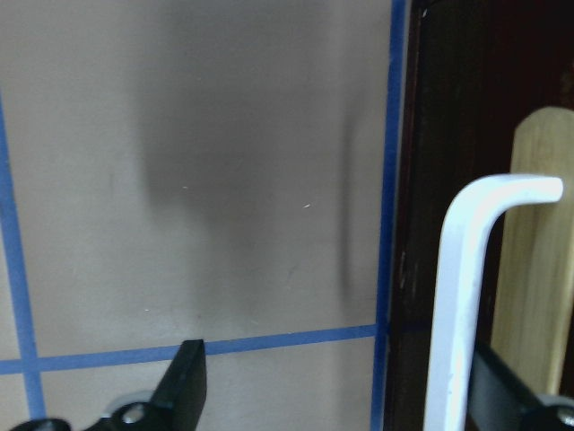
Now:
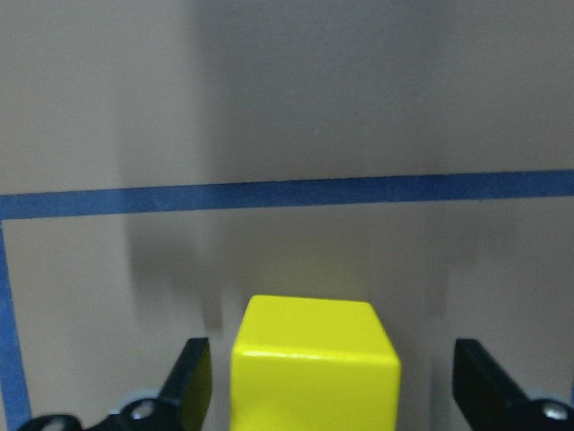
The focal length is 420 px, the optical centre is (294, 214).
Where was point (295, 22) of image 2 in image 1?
out of view
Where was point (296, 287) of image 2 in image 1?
out of view
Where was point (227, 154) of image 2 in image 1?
out of view
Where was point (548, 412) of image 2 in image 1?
on the gripper
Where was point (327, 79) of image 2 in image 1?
out of view
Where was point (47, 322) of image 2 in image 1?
out of view
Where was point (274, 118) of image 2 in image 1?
out of view
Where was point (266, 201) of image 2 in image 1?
out of view
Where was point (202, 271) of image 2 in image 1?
out of view
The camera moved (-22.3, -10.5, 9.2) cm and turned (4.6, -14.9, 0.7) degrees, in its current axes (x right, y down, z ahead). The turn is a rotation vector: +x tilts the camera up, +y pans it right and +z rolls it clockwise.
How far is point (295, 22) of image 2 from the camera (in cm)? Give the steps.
In image 1: out of view, so can't triangulate
Depth by eye ≈ 16.1 cm
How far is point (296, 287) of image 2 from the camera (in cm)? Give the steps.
In image 1: out of view, so can't triangulate
Depth by eye ≈ 17.8 cm
